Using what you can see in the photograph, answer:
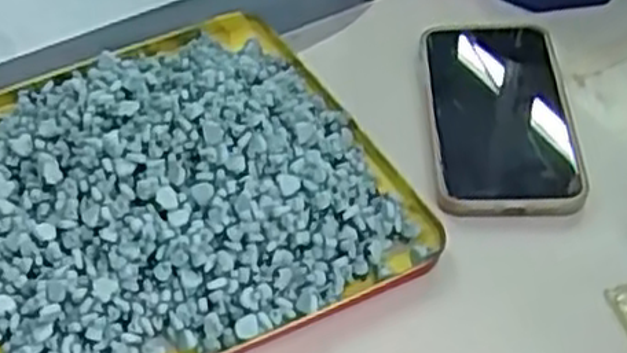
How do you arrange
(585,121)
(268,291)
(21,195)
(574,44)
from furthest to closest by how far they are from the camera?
(574,44) → (585,121) → (21,195) → (268,291)

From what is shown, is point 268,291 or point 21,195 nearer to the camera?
point 268,291

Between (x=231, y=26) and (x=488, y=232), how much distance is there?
0.767 feet

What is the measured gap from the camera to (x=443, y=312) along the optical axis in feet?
1.477

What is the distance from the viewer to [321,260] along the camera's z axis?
1.499ft

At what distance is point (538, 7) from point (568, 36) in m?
0.039

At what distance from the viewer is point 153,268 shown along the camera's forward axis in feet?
1.461

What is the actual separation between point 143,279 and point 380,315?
118 mm

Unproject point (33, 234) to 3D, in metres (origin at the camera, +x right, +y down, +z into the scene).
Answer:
(-0.145, 0.030, 0.466)

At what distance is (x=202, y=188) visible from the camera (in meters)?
0.466

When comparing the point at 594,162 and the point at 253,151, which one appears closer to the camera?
the point at 253,151

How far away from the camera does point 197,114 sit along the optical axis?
48.5cm

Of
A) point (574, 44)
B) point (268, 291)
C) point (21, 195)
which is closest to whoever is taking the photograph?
point (268, 291)

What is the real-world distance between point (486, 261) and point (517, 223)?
0.122ft

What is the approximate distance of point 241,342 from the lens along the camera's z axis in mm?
427

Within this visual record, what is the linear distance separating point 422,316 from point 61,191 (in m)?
0.198

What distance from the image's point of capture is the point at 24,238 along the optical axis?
1.525 ft

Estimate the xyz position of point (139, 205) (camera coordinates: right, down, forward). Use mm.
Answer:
(-88, 15, 460)

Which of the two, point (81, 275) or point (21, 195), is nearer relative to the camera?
point (81, 275)

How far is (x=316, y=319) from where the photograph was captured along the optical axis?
1.450ft

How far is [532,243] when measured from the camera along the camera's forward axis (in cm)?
48.3

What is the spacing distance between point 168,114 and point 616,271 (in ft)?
0.790

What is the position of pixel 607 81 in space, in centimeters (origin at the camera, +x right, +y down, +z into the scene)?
(18.1, -5.8, 59.7)
